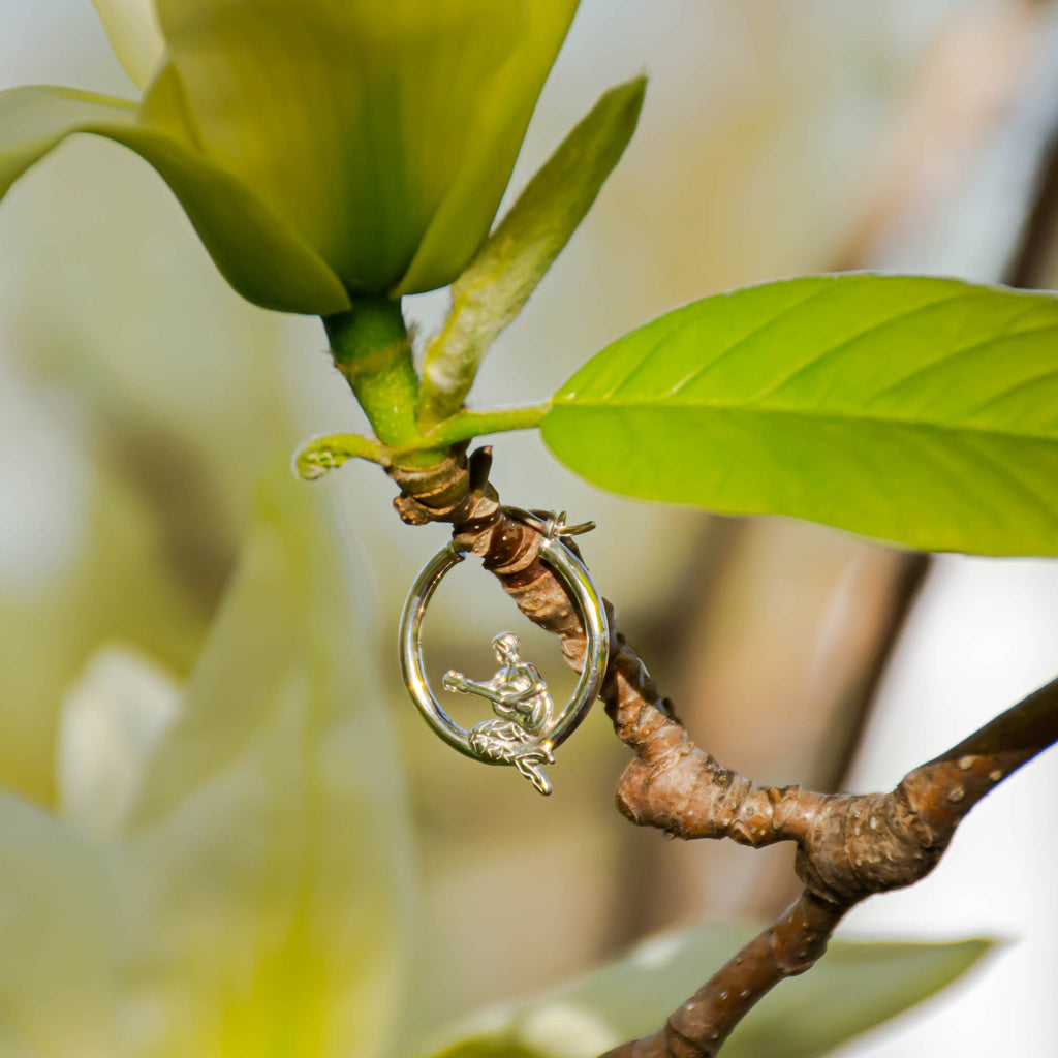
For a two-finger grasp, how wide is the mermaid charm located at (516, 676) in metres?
0.016 metres
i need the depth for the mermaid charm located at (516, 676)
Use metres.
0.126 metres
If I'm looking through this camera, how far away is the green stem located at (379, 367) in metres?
0.105 metres
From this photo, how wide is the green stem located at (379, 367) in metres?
0.005 metres
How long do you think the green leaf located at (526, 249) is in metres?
0.027 metres
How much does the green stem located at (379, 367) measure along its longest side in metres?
0.010 metres
